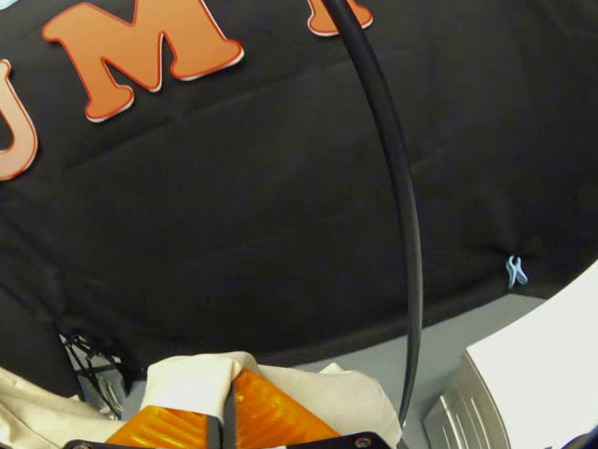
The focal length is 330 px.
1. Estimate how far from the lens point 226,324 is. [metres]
0.977 metres from the camera.
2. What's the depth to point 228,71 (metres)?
I'd estimate 0.582 metres.
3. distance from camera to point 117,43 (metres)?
0.472 metres.
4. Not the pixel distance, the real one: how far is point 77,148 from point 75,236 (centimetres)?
They're about 29.4 centimetres apart.
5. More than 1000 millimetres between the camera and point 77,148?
No.
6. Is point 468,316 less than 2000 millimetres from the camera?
Yes.
